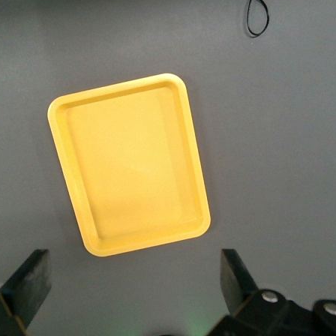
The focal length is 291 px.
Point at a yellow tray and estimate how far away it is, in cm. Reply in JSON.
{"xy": [67, 179], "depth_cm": 57.0}
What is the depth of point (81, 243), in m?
0.626
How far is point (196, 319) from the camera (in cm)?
66.8
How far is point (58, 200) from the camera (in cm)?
60.7
